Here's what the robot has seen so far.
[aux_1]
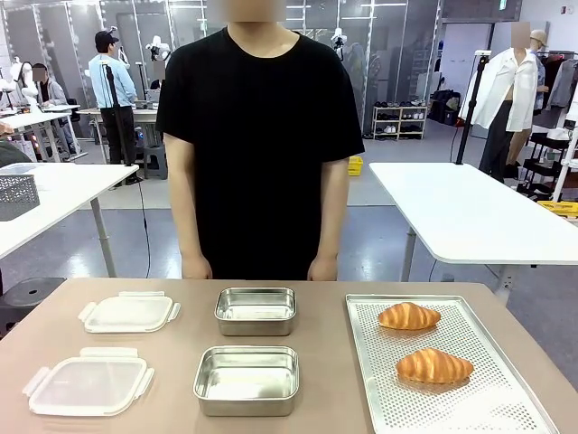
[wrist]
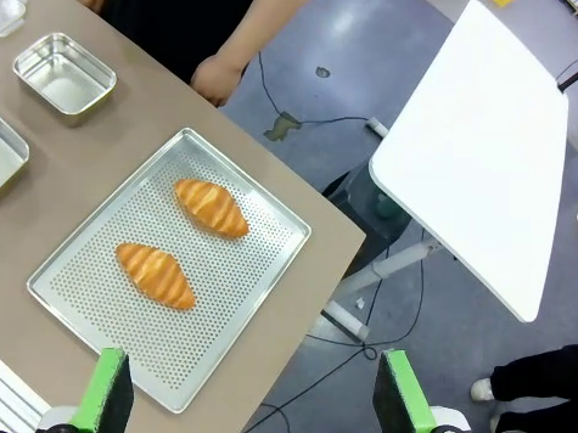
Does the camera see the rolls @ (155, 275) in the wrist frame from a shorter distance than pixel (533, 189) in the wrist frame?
yep
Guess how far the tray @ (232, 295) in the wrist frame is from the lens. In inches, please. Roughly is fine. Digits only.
28
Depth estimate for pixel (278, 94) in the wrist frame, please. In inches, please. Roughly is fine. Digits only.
83
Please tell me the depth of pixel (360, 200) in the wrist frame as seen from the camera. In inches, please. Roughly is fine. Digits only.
58
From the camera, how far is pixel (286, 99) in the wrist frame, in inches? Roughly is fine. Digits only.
83
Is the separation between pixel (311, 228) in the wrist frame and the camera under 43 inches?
yep
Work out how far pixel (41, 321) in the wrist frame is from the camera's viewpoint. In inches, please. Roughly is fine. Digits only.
23
